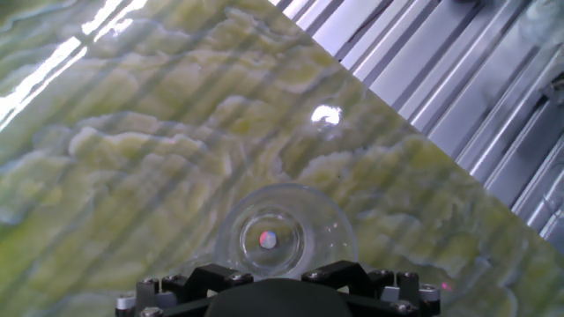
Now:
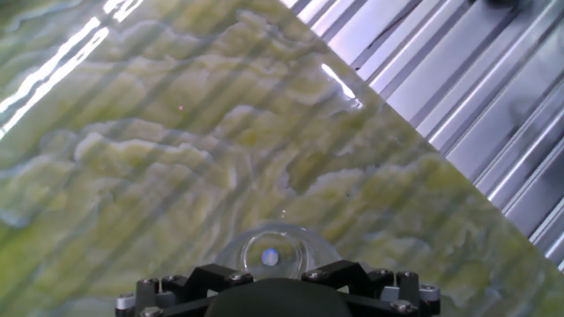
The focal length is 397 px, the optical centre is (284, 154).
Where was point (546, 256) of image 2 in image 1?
[528, 224]
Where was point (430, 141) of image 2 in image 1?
[412, 123]
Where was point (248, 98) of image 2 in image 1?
[240, 88]
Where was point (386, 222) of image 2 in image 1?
[377, 200]
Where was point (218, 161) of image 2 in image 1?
[212, 150]
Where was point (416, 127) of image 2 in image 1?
[398, 110]
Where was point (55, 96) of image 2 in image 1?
[48, 93]
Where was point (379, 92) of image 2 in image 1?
[362, 79]
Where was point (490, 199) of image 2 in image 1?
[472, 174]
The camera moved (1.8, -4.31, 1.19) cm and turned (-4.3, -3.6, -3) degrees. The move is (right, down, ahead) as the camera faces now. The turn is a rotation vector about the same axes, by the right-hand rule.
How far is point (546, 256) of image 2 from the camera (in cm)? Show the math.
Same point in image 1: (528, 224)
Lens distortion: small
With the camera's turn undone = (528, 224) rotated by (4.3, 3.6, 3) degrees = (557, 210)
Disparity in y = 210 − 256 = -46 px
Pixels from centre = 210 − 154 = 56 px
Depth = (focal length × move down − pixels from centre × move ahead) ÷ disparity = (397 × (-4.31) − 56 × 1.19) ÷ (-46) = (-1711.07 − 66.64) ÷ (-46) = -1777.71 ÷ (-46) = 38.6 cm
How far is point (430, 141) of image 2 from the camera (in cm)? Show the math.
Same point in image 1: (412, 123)
Lens distortion: small
With the camera's turn undone = (412, 123) rotated by (4.3, 3.6, 3) degrees = (444, 99)
Disparity in y = 99 − 141 = -42 px
Pixels from centre = 99 − 154 = -55 px
Depth = (focal length × move down − pixels from centre × move ahead) ÷ disparity = (397 × (-4.31) − (-55) × 1.19) ÷ (-42) = (-1711.07 − (-65.45)) ÷ (-42) = -1645.62 ÷ (-42) = 39.2 cm
